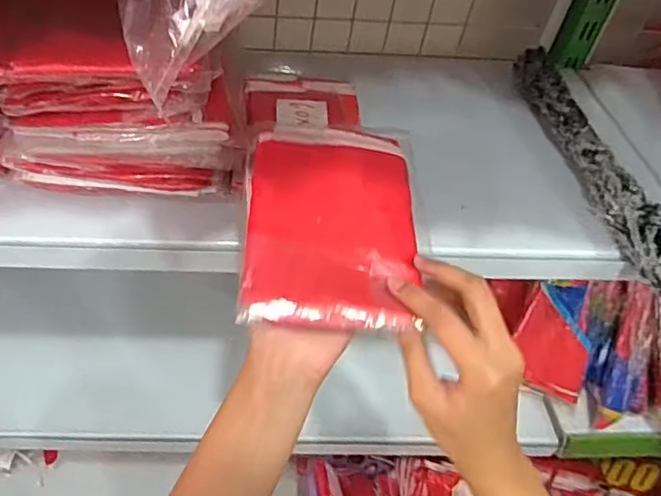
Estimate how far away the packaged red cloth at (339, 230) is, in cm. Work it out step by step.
Edges: (330, 129), (331, 330)
Real size ~ 14.4 cm
Size in pixels = sqrt((331 - 330)**2 + (330 - 129)**2) = 201 px
Focal length ~ 580 px
Depth = focal length * real size / size in pixels = 580 * 14.4 / 201 = 41.6 cm
